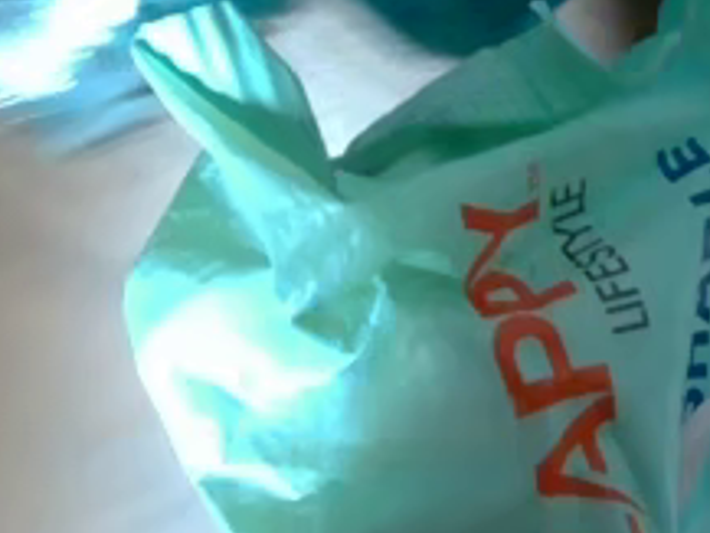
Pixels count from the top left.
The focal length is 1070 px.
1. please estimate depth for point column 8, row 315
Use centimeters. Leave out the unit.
17.8
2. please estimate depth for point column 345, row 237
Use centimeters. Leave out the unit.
8.7
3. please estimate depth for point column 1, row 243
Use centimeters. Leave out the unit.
17.3
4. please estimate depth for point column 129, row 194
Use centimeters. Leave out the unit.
16.2
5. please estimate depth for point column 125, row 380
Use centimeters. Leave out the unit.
17.7
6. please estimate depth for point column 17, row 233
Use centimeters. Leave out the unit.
17.1
